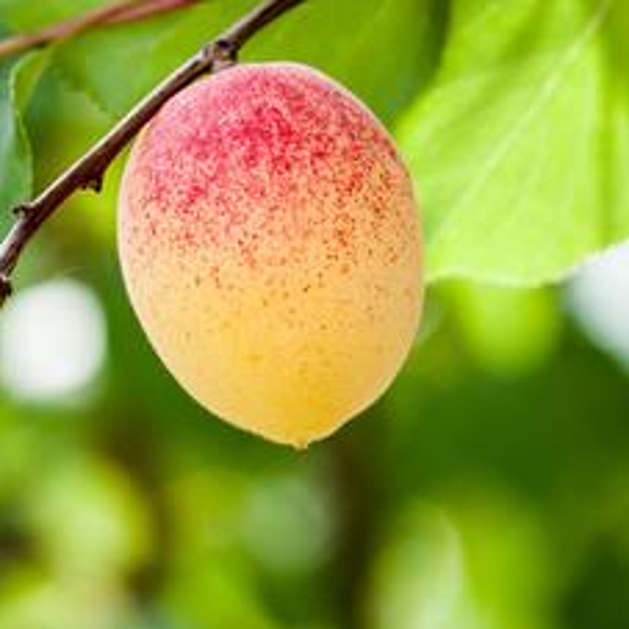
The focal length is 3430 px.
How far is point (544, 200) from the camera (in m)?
0.49
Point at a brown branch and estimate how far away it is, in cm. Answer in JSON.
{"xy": [214, 59], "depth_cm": 42.1}
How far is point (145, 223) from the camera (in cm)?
40.2
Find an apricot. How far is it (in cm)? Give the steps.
Pixel: (272, 250)
Opposite edges: (234, 67), (311, 441)
Size in pixels = sqrt((311 - 234)^2 + (441 - 67)^2) = 382 px
True size: about 4.4 cm
Depth = focal length * true size / size in pixels = 3430 * 4.4 / 382 = 39.5 cm
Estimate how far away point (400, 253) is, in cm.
40.1
